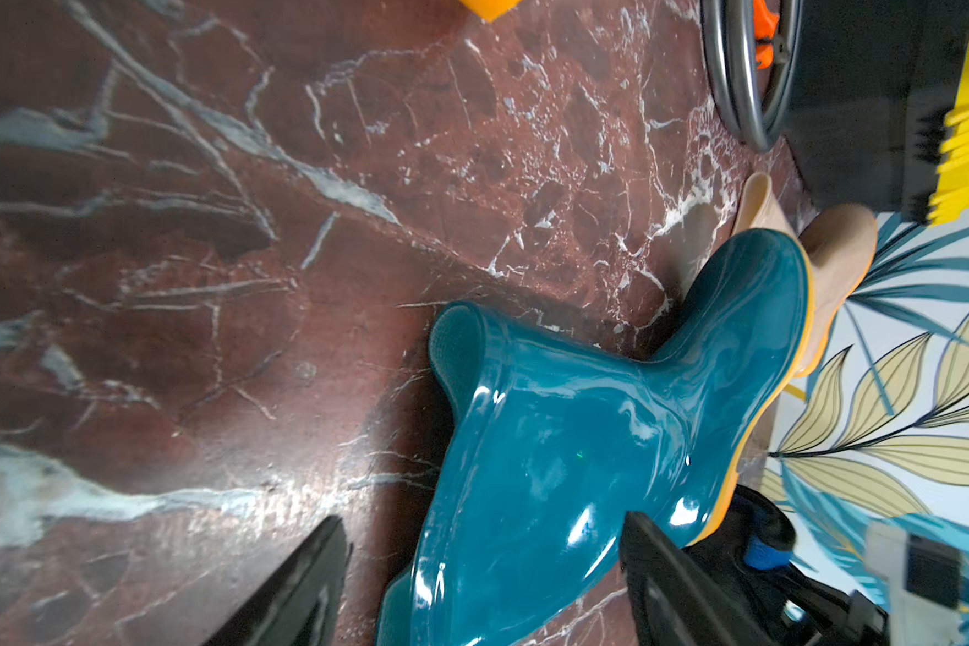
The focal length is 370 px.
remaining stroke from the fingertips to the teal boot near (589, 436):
0.07m
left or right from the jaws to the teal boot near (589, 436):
right
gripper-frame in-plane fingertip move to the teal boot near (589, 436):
0.05m to the right; 0.04m down
